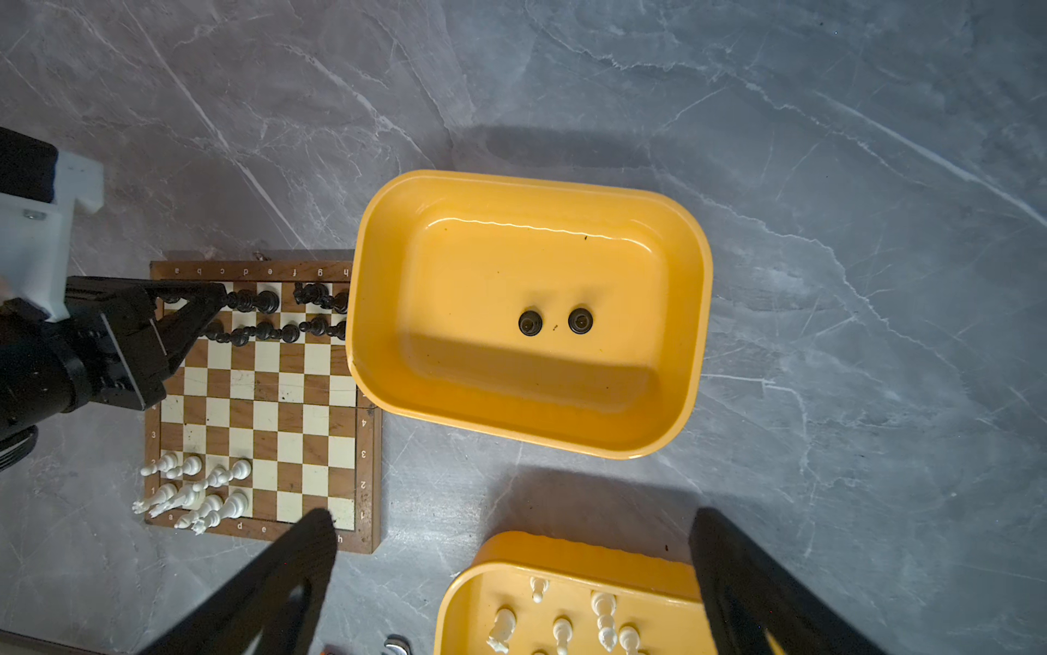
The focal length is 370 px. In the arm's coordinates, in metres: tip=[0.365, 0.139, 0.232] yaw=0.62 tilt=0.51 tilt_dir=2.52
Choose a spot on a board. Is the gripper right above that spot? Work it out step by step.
Board: at (266, 403)
Spot straight below the gripper: (554, 386)
Gap right in the image ≈ -0.261 m
Gap up in the image ≈ -0.018 m
Image right, in the arm's axes = (cos(yaw), sin(yaw)) = (cos(0.62), sin(0.62)) = (0.814, 0.581)
Image up, in the arm's axes = (-sin(yaw), cos(yaw)) = (-0.581, 0.814)
Move = gap right * image right + gap up * image up = -0.261 * (0.814, 0.581) + (-0.018) * (-0.581, 0.814) = (-0.202, -0.166) m
Target = tip + move = (0.365, 0.139) + (-0.202, -0.166) = (0.163, -0.027) m
Distance to move = sqrt((-0.202)^2 + (-0.166)^2) = 0.261 m
Lined up (within 0.02 m)? 0.261 >= 0.02, so no
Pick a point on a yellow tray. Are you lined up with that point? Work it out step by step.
Yellow tray: at (474, 249)
Spot straight below the gripper: (554, 386)
Gap right in the image ≈ -0.068 m
Gap up in the image ≈ 0.110 m
Image right, in the arm's axes = (cos(yaw), sin(yaw)) = (cos(0.62), sin(0.62)) = (0.814, 0.581)
Image up, in the arm's axes = (-sin(yaw), cos(yaw)) = (-0.581, 0.814)
Move = gap right * image right + gap up * image up = -0.068 * (0.814, 0.581) + 0.110 * (-0.581, 0.814) = (-0.119, 0.050) m
Target = tip + move = (0.365, 0.139) + (-0.119, 0.050) = (0.246, 0.189) m
Distance to move = sqrt((-0.119)^2 + 0.050^2) = 0.129 m
Lined up (within 0.02 m)? 0.129 >= 0.02, so no
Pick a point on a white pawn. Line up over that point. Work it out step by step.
White pawn: at (165, 492)
Spot straight below the gripper: (554, 386)
Gap right in the image ≈ -0.359 m
Gap up in the image ≈ -0.095 m
Image right, in the arm's axes = (cos(yaw), sin(yaw)) = (cos(0.62), sin(0.62)) = (0.814, 0.581)
Image up, in the arm's axes = (-sin(yaw), cos(yaw)) = (-0.581, 0.814)
Move = gap right * image right + gap up * image up = -0.359 * (0.814, 0.581) + (-0.095) * (-0.581, 0.814) = (-0.237, -0.286) m
Target = tip + move = (0.365, 0.139) + (-0.237, -0.286) = (0.128, -0.147) m
Distance to move = sqrt((-0.237)^2 + (-0.286)^2) = 0.371 m
Lined up already (within 0.02 m)? 0.371 >= 0.02, so no
